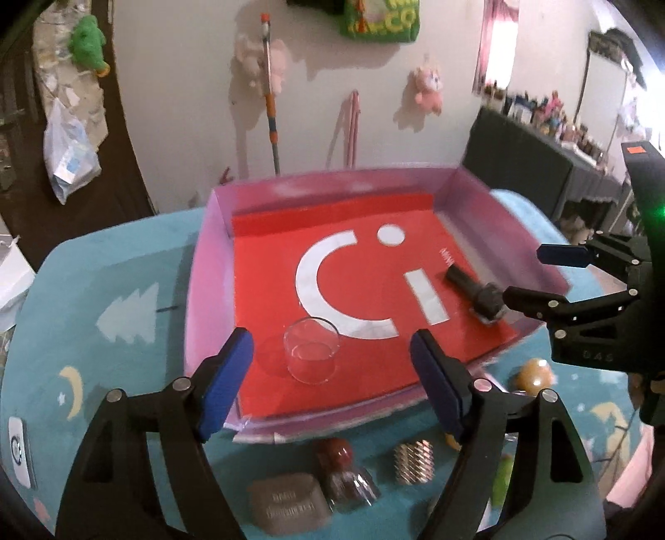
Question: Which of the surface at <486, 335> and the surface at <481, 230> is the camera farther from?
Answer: The surface at <481, 230>

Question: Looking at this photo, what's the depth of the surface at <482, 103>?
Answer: About 105.1 cm

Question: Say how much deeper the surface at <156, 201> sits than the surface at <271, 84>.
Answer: About 32.4 cm

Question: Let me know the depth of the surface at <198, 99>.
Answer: About 80.6 cm

